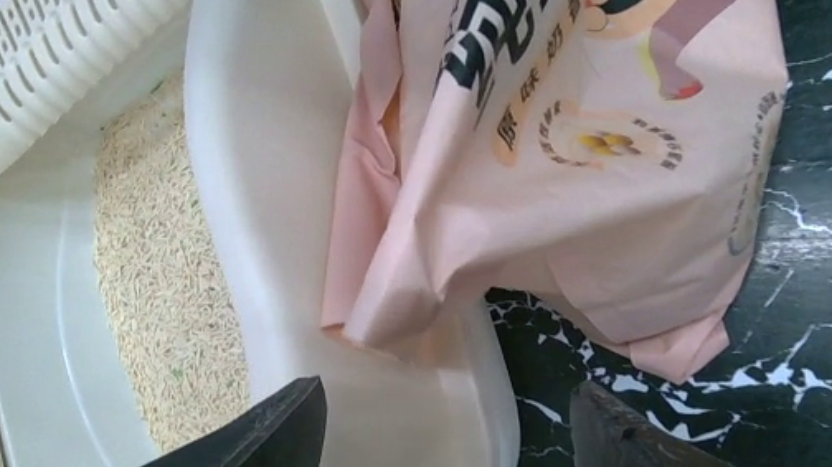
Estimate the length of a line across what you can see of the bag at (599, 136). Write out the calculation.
Actual size: about 13.1 cm
Edge pixels: (350, 114), (770, 152)
Size in the image = sqrt((770 - 350)^2 + (152 - 114)^2) = 422 px
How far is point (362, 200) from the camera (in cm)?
19.5
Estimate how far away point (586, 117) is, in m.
0.176
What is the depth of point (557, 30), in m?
0.167
